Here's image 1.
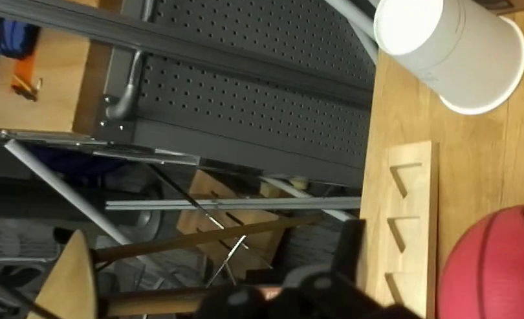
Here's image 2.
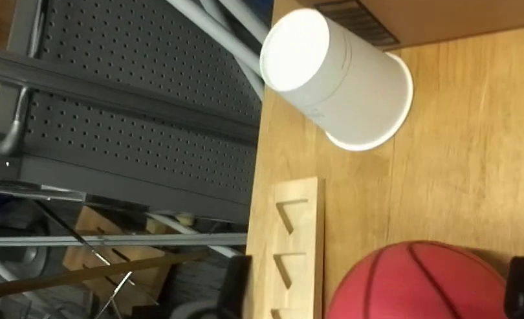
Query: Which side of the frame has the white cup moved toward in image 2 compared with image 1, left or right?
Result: left
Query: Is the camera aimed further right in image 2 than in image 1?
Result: yes
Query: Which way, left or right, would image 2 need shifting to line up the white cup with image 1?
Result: right
